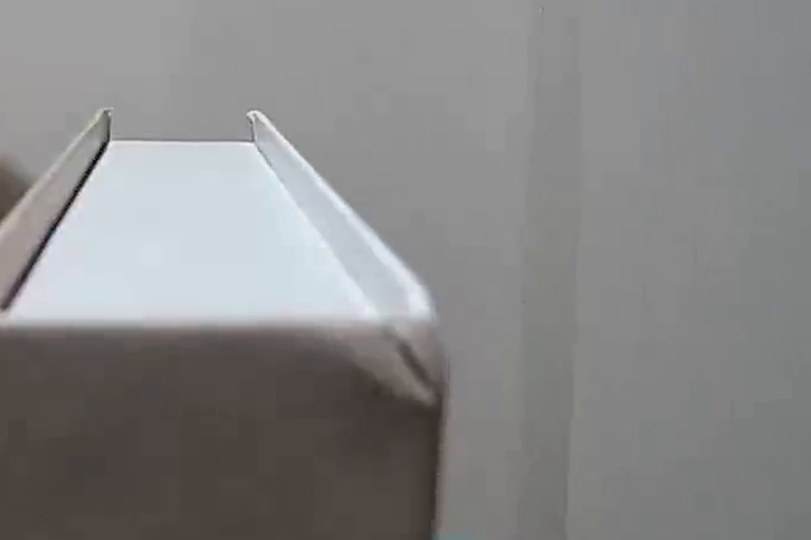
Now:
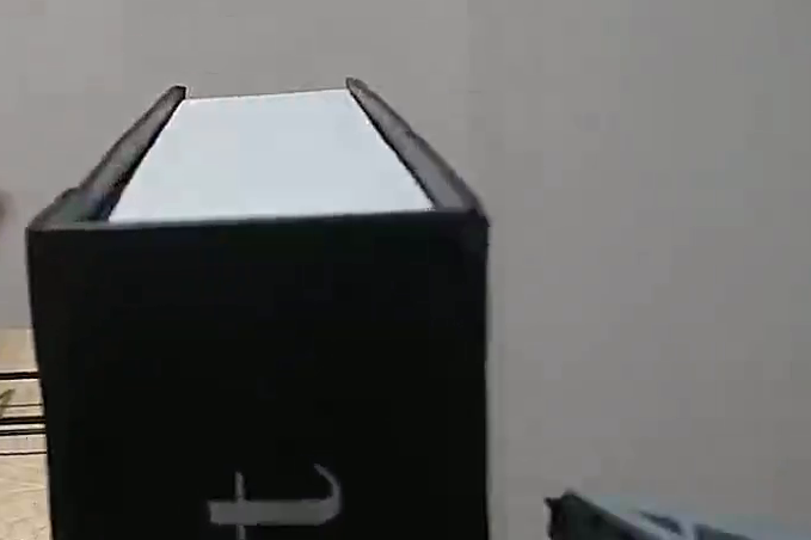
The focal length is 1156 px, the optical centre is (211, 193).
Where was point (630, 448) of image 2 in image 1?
[699, 444]
